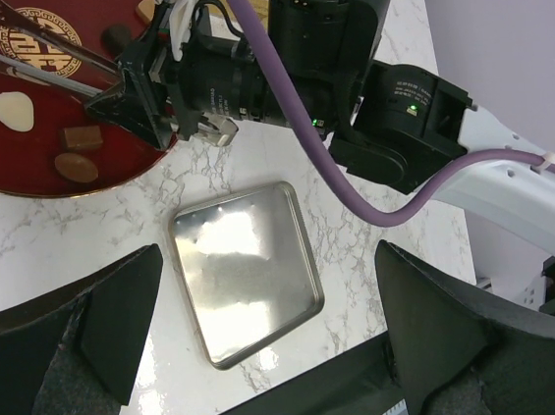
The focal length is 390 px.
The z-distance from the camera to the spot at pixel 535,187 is 10 inches.
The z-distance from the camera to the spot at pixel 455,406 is 3 inches.
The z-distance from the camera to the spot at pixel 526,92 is 30 inches.
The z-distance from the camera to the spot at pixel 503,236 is 33 inches.
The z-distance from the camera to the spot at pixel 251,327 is 18 inches.
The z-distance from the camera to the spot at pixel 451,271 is 30 inches.
